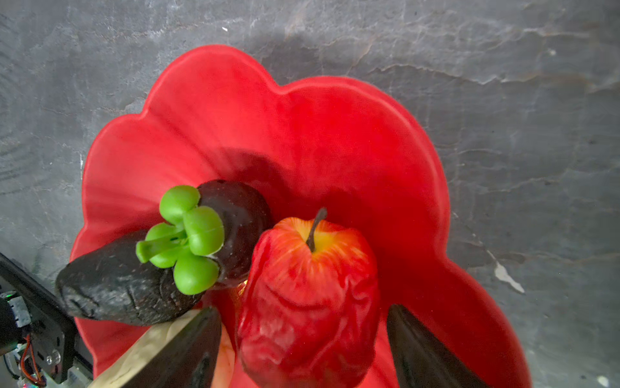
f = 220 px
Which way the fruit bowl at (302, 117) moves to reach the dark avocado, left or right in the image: left.
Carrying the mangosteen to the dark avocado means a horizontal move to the left in the frame.
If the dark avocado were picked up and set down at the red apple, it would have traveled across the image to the right.
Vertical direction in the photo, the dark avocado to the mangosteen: up.
